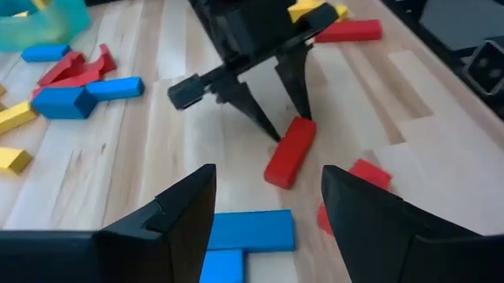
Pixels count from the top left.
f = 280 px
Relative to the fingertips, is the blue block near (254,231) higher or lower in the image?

lower

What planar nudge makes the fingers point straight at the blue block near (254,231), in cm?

0.4 centimeters to the left, 9.5 centimeters down

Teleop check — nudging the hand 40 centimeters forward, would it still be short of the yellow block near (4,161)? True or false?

false

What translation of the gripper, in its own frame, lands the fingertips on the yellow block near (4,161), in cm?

27.4 centimeters to the left, 8.0 centimeters down, 17.6 centimeters forward

